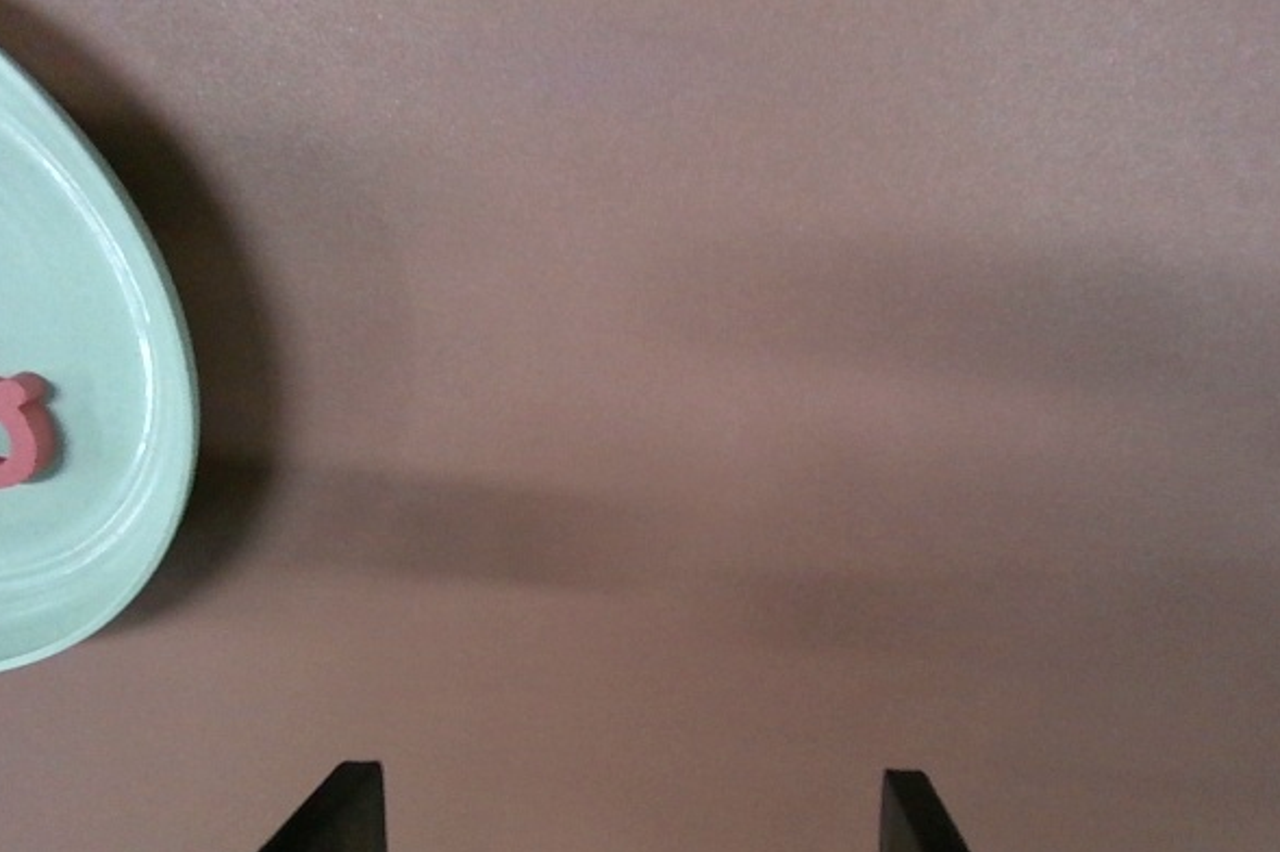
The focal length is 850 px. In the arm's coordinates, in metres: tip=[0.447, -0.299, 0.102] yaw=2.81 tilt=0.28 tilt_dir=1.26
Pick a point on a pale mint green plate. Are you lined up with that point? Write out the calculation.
Pale mint green plate: pixel (83, 314)
Where the gripper would land: (651, 562)
Offset right in the picture ≈ -0.155 m
Offset up in the picture ≈ 0.083 m
Picture right, in the arm's axes = (cos(yaw), sin(yaw)) = (cos(2.81), sin(2.81)) = (-0.946, 0.326)
Picture up, in the arm's axes = (-sin(yaw), cos(yaw)) = (-0.326, -0.946)
Move = offset right · picture right + offset up · picture up = -0.155 · (-0.946, 0.326) + 0.083 · (-0.326, -0.946) = (0.120, -0.129) m
Goal = tip + move = (0.447, -0.299) + (0.120, -0.129) = (0.567, -0.428) m
Distance to move = √(0.120² + (-0.129)²) = 0.176 m
Lined up (within 0.02 m)? 0.176 ≥ 0.02, so no
